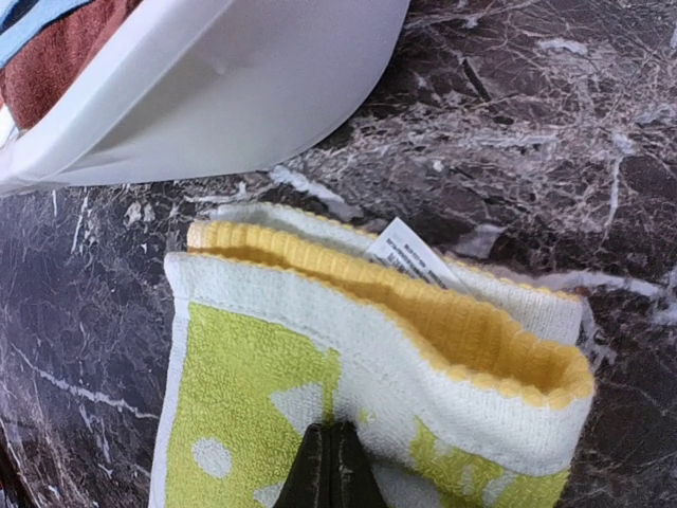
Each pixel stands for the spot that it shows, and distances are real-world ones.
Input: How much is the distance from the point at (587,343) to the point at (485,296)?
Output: Approx. 3.1 centimeters
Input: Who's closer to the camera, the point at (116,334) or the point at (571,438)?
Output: The point at (571,438)
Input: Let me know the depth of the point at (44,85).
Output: Approx. 9.5 centimeters
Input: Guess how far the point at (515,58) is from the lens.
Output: Approx. 8.8 centimeters
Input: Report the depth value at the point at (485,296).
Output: Approx. 8.2 centimeters
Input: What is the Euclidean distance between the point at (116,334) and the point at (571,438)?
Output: Approx. 18.8 centimeters
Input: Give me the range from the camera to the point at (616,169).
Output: Approx. 7.3 centimeters
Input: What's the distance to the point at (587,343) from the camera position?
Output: Approx. 7.3 centimeters
